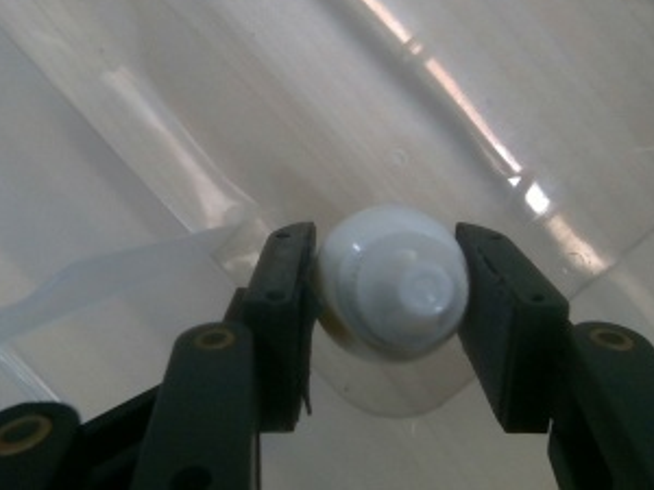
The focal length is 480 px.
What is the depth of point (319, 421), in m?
0.168
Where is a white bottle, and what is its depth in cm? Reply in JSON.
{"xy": [393, 279], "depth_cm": 7.8}
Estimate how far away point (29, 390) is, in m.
0.175
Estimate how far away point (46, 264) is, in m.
0.170
